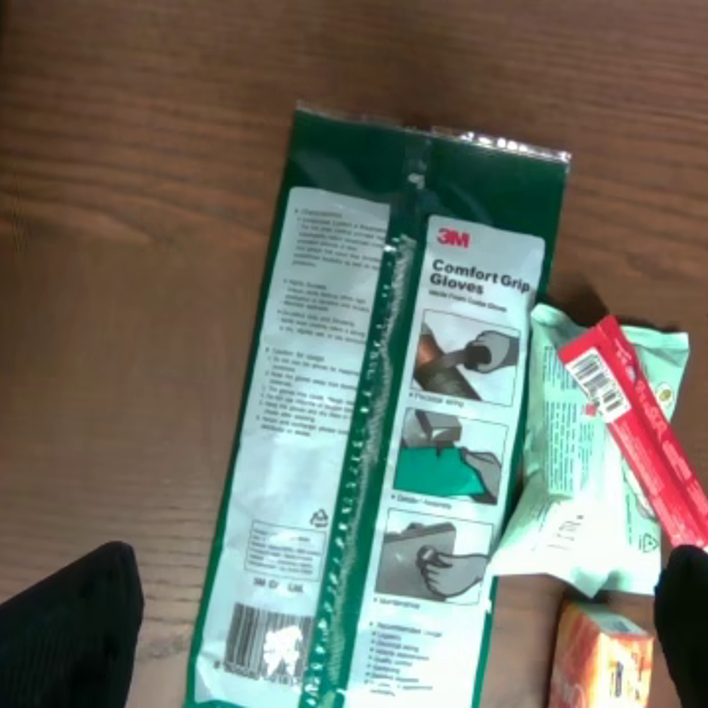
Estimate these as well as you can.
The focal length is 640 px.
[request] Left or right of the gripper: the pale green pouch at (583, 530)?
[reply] I'm going with right.
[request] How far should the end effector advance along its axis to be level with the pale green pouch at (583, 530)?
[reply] Approx. 152 mm.
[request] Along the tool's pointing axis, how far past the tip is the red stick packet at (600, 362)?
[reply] 184 mm forward.
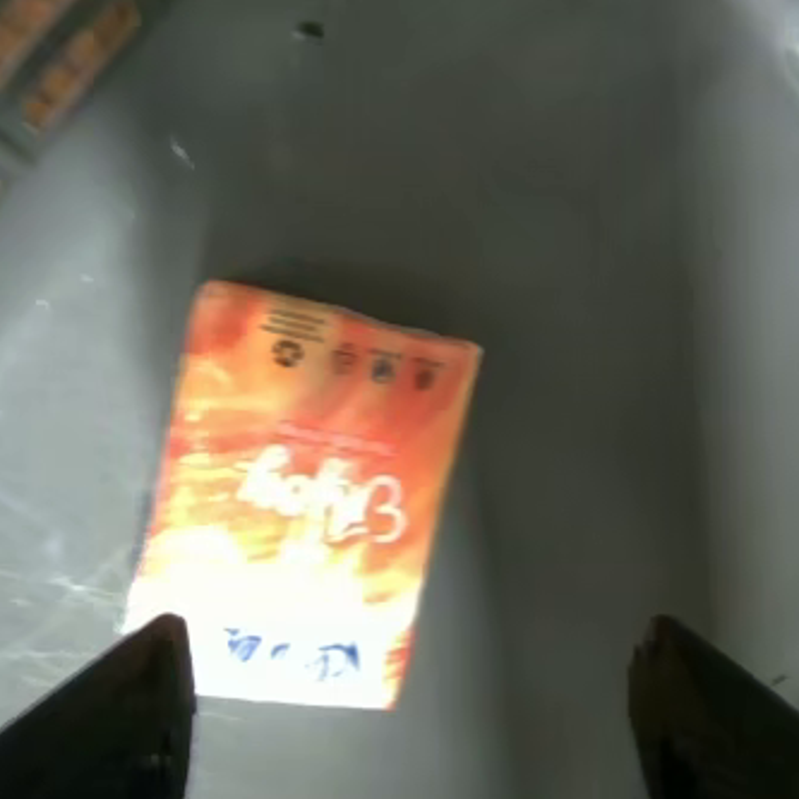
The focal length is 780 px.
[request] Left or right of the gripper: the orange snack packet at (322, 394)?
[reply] I'm going with left.
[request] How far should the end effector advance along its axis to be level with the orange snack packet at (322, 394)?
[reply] Approx. 53 mm.
